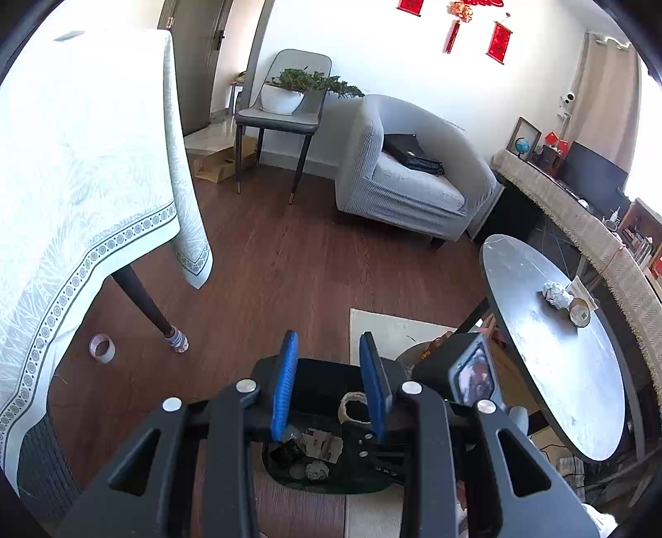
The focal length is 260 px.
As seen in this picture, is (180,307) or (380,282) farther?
(380,282)

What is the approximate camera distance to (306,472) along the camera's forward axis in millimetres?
454

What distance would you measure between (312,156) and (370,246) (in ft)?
2.598

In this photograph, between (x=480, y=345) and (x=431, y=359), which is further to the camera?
(x=480, y=345)

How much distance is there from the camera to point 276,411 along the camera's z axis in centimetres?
7.4

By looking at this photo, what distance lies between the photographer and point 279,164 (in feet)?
5.229

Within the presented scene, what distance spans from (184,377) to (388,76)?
1.745 meters

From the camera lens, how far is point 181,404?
6.4cm

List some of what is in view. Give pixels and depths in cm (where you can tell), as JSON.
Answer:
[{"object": "cardboard core", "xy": [352, 408]}, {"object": "grey armchair", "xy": [406, 178], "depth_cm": 100.9}, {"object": "white tablecloth", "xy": [83, 186]}, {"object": "round grey table", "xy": [538, 352], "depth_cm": 21.0}]

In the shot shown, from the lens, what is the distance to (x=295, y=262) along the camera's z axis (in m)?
0.986

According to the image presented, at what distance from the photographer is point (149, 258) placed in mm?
800

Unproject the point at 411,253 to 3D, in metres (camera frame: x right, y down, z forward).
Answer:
(0.420, -0.103, 1.245)

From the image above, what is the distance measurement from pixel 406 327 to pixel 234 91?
127.55 inches

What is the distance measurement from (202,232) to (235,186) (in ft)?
3.477

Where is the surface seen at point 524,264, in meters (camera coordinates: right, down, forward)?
(0.357, -0.018, 0.365)

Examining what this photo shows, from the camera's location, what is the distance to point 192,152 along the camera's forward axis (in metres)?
1.555

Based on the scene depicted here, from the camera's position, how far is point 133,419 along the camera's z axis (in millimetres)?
422

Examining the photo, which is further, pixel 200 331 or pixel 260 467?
pixel 200 331
